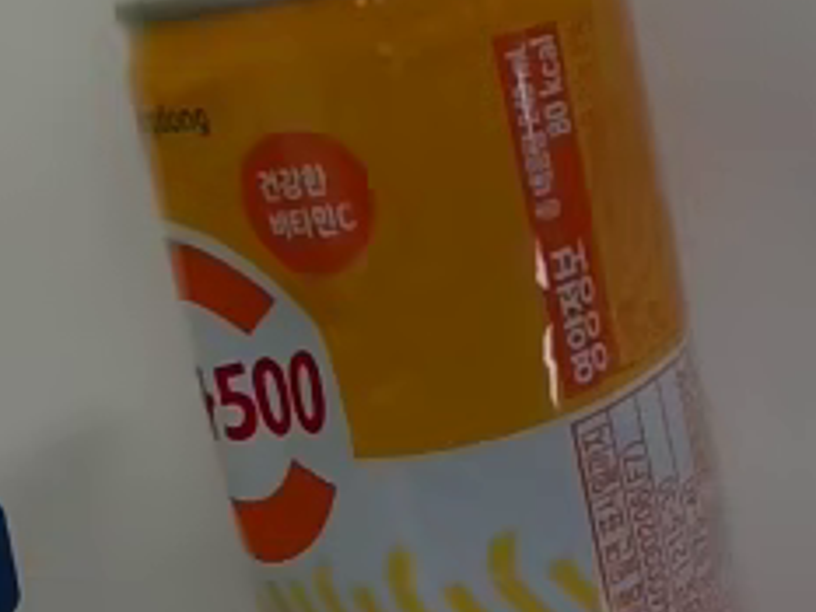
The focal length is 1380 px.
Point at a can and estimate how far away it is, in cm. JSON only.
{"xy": [429, 278], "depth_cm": 12.5}
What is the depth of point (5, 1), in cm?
18.3
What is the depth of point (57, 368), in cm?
19.2
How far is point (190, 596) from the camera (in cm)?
19.6
